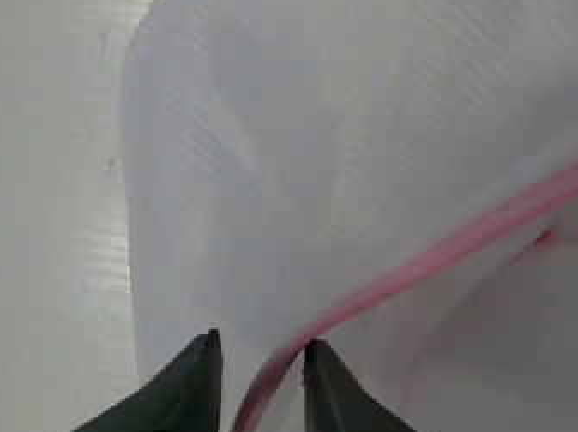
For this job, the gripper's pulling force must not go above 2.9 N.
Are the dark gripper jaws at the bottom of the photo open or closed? Open
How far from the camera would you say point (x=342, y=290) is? Somewhere near 18.6 cm.
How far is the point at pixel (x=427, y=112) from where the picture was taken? Roughly 17.5 cm.
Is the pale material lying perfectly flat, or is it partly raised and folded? Partly raised and folded
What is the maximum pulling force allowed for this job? The maximum pulling force allowed is 2.9 N.
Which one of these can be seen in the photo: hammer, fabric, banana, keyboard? Fabric
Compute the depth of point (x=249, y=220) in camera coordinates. Approximately 19.1 cm.
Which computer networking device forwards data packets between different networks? A router
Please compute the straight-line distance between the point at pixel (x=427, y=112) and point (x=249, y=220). approx 5.7 cm
